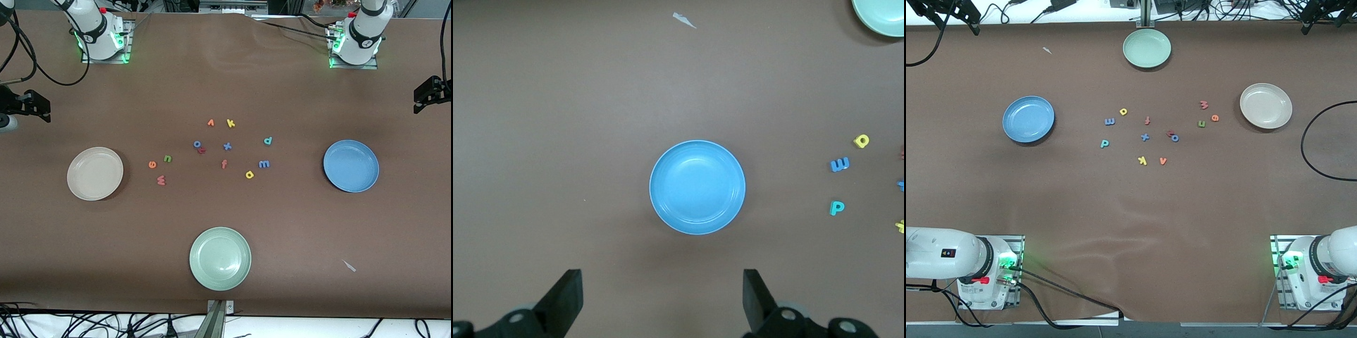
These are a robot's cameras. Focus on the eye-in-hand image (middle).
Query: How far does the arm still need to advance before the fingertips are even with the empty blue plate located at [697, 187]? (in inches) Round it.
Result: 16 inches
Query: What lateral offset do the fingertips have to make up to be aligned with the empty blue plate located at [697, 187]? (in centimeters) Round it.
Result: 4 centimeters right
